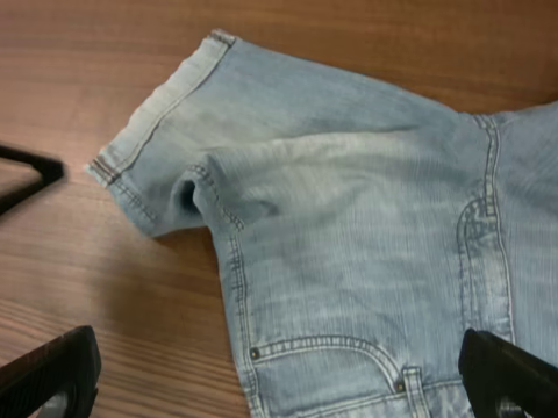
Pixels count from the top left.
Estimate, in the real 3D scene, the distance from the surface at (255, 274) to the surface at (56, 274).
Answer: 18.2 cm
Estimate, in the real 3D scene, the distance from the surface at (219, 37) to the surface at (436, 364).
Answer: 36.4 cm
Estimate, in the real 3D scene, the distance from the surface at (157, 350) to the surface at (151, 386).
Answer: 2.8 cm
